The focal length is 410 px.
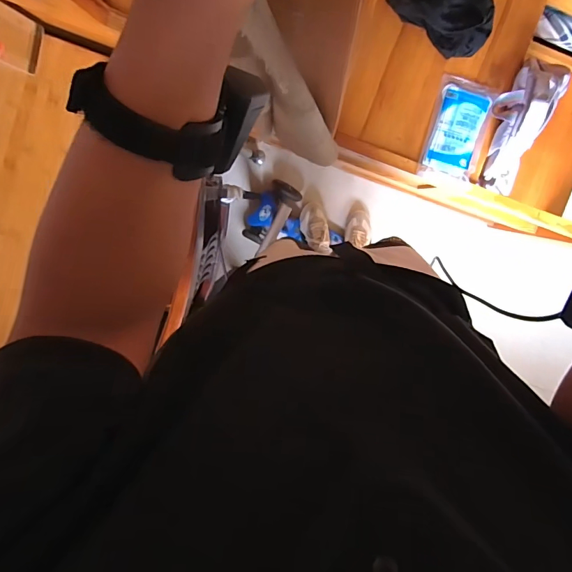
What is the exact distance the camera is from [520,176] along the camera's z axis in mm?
1181

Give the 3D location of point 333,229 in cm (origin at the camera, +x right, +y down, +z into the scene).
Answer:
(18.8, -22.0, 146.1)

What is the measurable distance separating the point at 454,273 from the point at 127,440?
1.26 meters

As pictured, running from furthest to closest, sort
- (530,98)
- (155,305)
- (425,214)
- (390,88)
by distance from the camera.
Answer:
(425,214) > (390,88) > (530,98) > (155,305)

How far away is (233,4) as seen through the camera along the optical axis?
17.6 centimetres

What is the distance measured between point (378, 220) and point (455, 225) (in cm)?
28.5

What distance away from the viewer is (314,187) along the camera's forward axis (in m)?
1.49

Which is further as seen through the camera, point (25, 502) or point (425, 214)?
point (425, 214)

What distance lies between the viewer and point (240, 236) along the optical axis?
1.51 meters

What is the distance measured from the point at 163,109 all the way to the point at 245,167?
126.4cm

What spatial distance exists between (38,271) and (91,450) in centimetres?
11.0

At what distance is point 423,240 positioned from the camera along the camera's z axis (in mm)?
1374

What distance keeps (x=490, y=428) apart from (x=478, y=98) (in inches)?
31.04

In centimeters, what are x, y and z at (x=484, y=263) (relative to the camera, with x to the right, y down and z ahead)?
(64.2, -7.9, 121.8)

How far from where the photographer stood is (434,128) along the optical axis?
82.1 cm

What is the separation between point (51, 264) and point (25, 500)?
0.406 feet

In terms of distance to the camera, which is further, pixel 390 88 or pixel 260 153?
pixel 260 153

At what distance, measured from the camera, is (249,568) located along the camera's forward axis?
0.27m

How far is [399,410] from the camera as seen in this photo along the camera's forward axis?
29.3 centimetres

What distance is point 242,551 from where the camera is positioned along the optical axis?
10.62 inches

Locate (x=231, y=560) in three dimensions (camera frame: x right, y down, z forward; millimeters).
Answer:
(-27, 157, 267)

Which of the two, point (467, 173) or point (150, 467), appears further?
point (467, 173)

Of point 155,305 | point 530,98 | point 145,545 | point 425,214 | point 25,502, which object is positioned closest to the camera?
point 25,502
